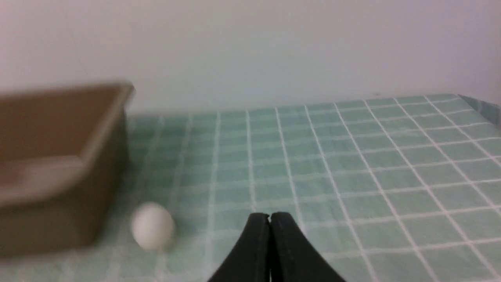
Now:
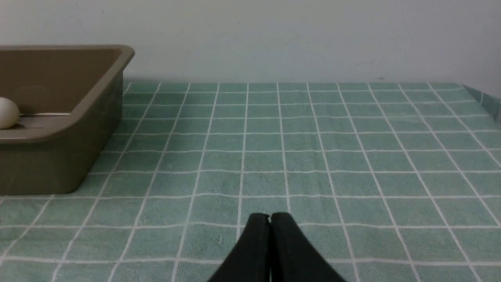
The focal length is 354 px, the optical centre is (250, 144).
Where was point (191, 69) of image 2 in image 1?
[190, 103]
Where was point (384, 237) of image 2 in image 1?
on the gripper
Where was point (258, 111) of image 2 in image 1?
[260, 140]
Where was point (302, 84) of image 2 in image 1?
[300, 106]
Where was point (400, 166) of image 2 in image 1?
[409, 182]
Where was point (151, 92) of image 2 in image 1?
[153, 128]
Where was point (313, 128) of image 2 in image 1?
[317, 152]
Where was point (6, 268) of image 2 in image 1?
out of view
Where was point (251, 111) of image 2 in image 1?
[254, 140]
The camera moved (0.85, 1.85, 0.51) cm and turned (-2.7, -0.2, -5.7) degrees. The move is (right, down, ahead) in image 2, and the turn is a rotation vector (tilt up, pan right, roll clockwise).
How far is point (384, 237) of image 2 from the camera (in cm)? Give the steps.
Same point in image 1: it moves with the camera, so can't triangulate
Estimated depth ≈ 10.3 cm
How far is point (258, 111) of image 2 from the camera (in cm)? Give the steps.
Same point in image 1: (260, 140)
Lens distortion: small
Without the rotation = (260, 140) rotated by (2.7, 0.2, 5.7) degrees = (262, 124)
Parallax in y = 124 − 111 = 13 px
Pixels from centre = 124 − 144 = -20 px
Depth = (focal length × move down − pixels from centre × move ahead) / parallax = (354 × 1.85 − (-20) × 0.51) / 13 = (654.9 − (-10.2)) / 13 = 665.1 / 13 = 51.2 cm
